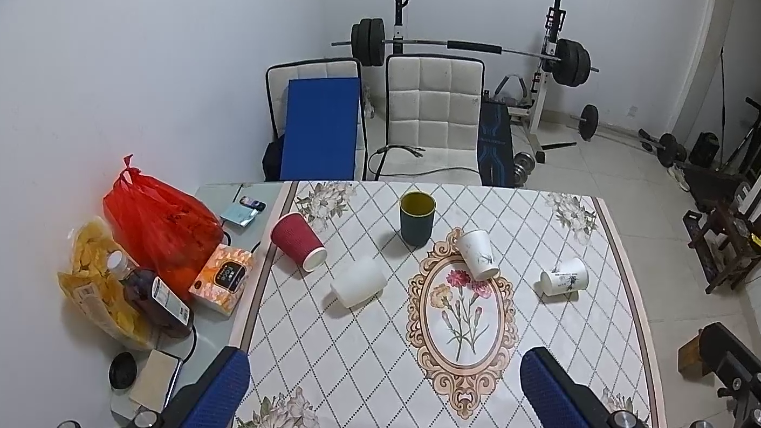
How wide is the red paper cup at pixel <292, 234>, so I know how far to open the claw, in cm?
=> That'd be about 7.5cm.
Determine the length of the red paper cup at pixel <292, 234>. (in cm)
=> Probably 13.2cm.
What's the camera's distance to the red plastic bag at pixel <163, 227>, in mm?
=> Depth: 594mm.
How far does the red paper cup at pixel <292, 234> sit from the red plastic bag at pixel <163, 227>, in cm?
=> Straight line: 29.1cm.
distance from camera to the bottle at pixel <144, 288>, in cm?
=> Looks like 49.0cm.
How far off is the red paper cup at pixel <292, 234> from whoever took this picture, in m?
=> Roughly 0.674m from the viewpoint.
